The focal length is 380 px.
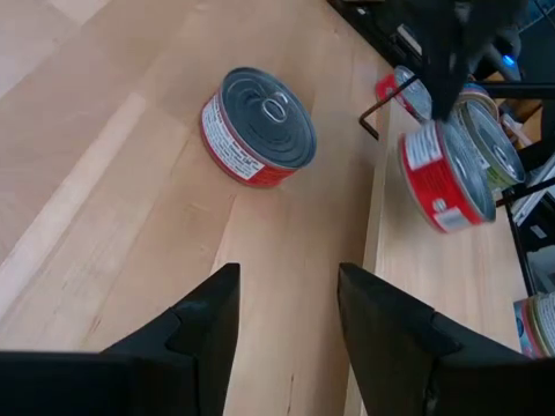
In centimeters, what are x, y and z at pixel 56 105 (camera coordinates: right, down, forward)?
(-12.5, -5.8, 20.5)

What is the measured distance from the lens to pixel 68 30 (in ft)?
0.761

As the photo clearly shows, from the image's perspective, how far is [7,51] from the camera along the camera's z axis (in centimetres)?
20.0

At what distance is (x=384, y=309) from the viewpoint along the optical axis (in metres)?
0.078

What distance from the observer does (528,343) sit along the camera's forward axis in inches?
16.20

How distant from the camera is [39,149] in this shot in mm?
189

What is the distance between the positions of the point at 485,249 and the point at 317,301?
0.223 meters

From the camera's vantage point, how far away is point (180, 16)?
30.9cm

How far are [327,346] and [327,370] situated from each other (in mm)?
16

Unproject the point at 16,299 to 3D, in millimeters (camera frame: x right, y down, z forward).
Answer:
(-114, 40, 156)

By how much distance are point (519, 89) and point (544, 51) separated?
16.31 inches

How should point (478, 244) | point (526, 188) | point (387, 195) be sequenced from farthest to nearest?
point (526, 188), point (478, 244), point (387, 195)

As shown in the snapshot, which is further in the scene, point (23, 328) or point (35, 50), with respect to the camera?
point (35, 50)

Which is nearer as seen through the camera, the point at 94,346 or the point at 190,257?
the point at 94,346

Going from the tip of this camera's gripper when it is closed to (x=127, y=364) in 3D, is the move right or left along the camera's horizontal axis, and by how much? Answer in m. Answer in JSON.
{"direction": "left", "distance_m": 0.018}

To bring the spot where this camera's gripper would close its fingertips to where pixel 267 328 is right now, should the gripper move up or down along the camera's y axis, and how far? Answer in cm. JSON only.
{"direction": "down", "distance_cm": 5.5}

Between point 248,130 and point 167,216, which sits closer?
point 167,216

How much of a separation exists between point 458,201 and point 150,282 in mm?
211

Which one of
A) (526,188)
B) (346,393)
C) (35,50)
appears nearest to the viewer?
(35,50)

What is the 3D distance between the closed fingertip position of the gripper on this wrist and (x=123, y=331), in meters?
0.112

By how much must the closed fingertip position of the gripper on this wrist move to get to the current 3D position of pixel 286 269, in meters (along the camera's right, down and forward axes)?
(0.001, 0.023, 0.154)

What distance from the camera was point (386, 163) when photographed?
12.97 inches

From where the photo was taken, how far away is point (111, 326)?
0.175 metres

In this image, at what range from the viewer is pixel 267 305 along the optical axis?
0.240 metres

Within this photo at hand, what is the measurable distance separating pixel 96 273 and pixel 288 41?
32.8cm

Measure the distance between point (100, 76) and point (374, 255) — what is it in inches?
8.51

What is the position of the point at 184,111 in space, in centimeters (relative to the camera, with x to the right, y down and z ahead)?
(-6.7, -6.9, 26.6)
